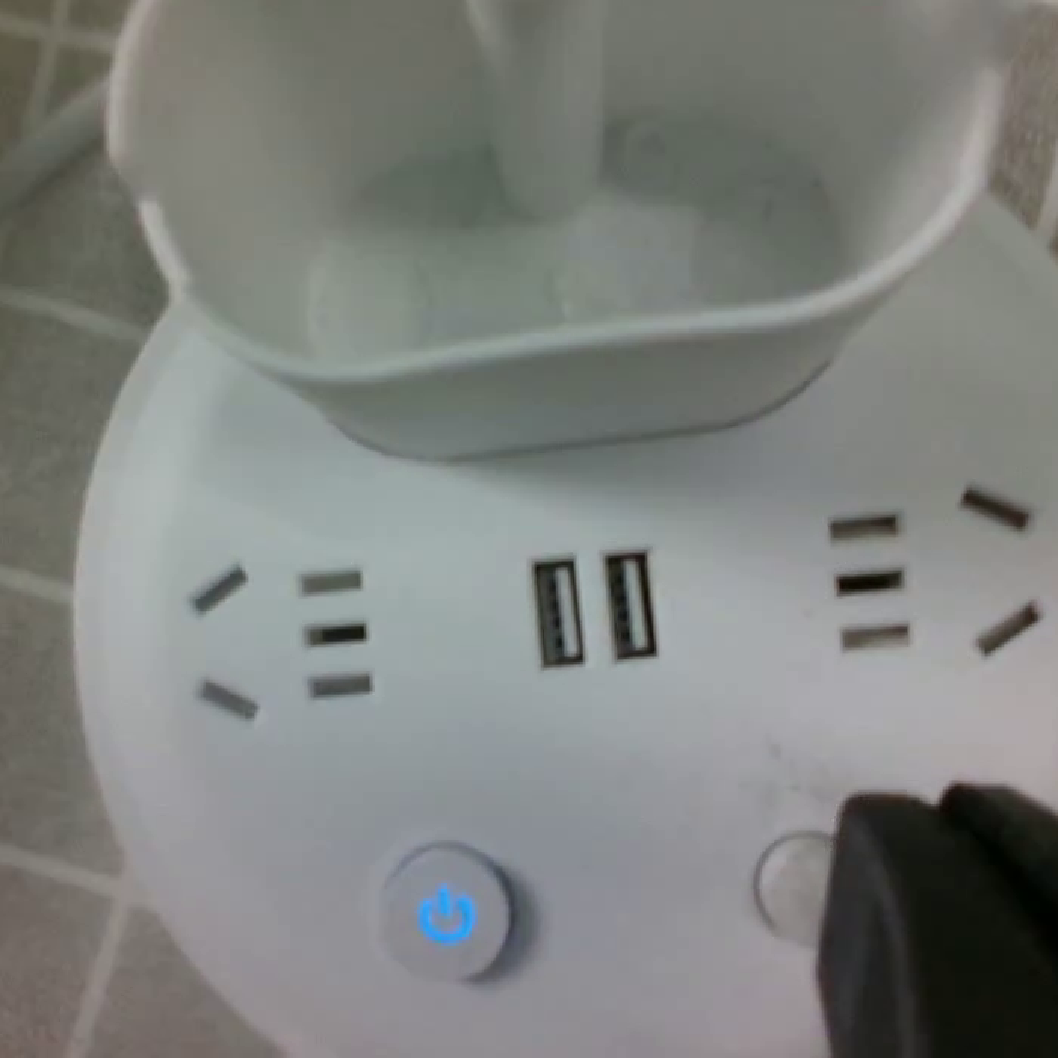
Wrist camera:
[INFO] the plain round button at <442, 909> camera distance: 161 mm.
[INFO] the plain round button at <442, 909> span across: 15 mm.
